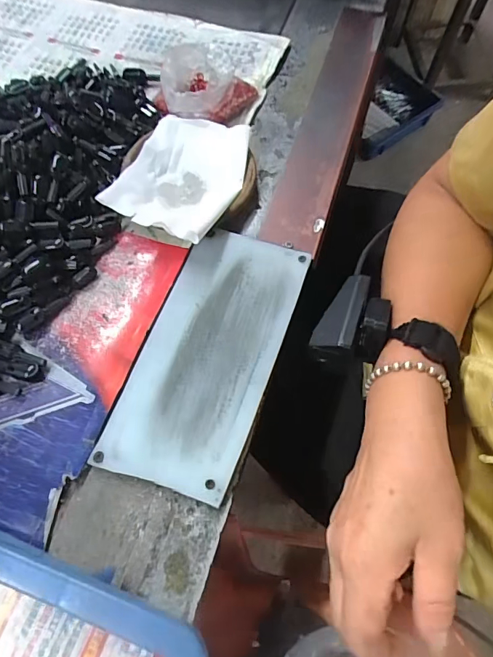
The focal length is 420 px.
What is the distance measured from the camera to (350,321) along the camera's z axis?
28.1 cm

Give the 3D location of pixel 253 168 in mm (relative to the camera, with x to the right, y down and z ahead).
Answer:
(6, -138, 358)

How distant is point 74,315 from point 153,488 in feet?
0.480

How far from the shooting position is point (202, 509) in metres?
0.268

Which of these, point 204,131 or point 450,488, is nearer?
point 450,488

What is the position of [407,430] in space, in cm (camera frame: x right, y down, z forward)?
(9.0, 5.7, 23.4)

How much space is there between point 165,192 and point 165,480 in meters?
0.232

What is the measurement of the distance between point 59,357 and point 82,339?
2.2 cm

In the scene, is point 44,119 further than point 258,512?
No

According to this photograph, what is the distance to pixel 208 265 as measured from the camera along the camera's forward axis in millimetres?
332

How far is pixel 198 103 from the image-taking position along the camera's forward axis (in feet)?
1.210

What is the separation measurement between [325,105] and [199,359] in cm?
28.6

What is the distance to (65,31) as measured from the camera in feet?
1.575

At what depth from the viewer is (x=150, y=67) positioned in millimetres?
447

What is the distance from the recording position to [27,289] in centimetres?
31.6

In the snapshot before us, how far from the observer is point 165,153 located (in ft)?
1.177

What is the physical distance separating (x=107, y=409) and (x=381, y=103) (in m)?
1.246

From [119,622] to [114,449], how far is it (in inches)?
4.47

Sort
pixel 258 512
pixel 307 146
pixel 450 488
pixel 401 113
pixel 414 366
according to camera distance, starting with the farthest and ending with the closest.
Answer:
1. pixel 401 113
2. pixel 258 512
3. pixel 307 146
4. pixel 414 366
5. pixel 450 488

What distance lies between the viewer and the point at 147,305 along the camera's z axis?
1.063 feet

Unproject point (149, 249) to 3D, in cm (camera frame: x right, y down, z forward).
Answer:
(-8.1, -6.6, 34.8)

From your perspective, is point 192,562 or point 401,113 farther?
point 401,113

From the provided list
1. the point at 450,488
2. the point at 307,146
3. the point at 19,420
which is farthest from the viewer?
the point at 307,146
